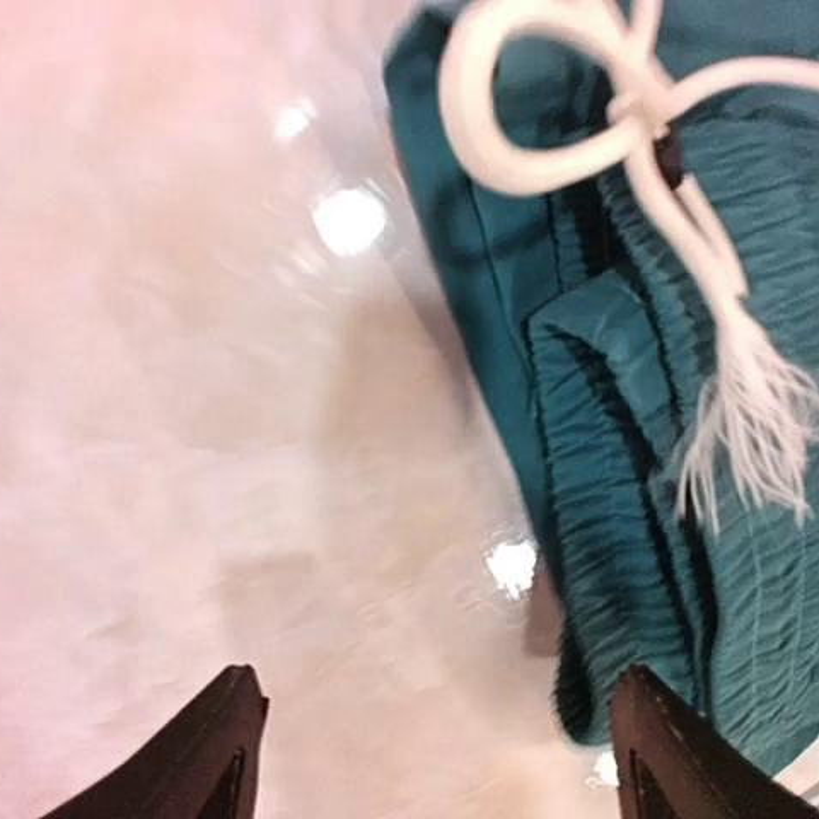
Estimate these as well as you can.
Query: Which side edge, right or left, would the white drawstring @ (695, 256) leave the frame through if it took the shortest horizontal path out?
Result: right
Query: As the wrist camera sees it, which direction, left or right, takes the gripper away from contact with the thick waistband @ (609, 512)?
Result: left
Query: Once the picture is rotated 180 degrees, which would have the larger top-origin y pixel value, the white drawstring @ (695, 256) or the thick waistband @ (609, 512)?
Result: the white drawstring
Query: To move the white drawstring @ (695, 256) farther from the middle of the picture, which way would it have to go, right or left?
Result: right
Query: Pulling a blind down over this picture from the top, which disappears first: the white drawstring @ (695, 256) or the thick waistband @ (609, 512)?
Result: the white drawstring
